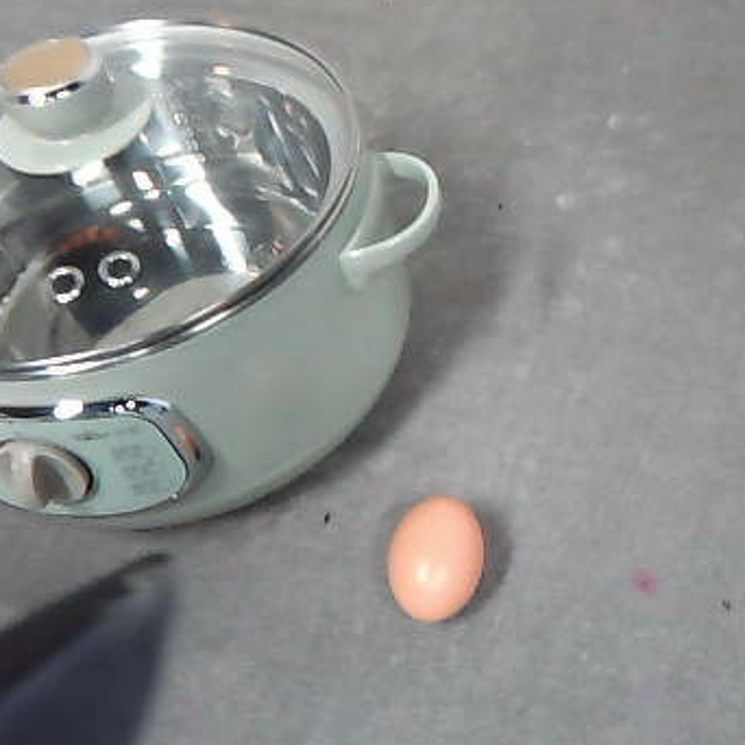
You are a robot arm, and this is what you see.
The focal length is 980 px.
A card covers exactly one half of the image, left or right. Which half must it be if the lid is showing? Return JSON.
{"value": "right"}
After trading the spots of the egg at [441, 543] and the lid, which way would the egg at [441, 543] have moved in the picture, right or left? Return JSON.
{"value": "left"}
